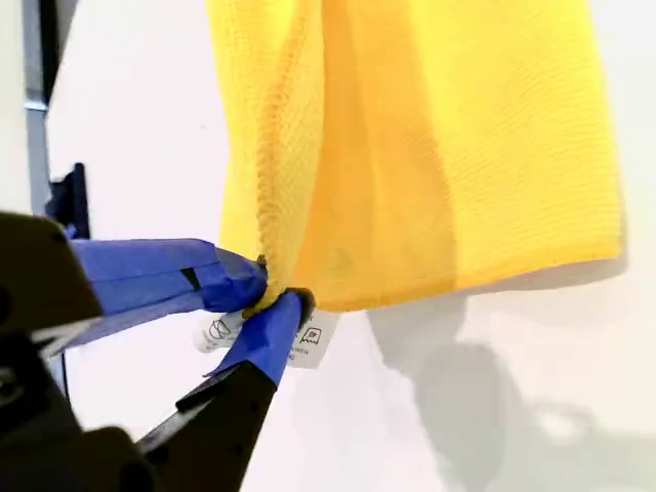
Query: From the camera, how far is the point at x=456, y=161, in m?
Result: 0.176 m
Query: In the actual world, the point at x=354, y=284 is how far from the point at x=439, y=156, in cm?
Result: 6.2 cm
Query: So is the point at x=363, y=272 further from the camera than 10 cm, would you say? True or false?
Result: True
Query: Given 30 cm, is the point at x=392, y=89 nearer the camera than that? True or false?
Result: True
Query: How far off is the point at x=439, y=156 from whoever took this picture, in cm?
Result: 18.1 cm
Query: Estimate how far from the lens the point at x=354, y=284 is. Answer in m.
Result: 0.192 m
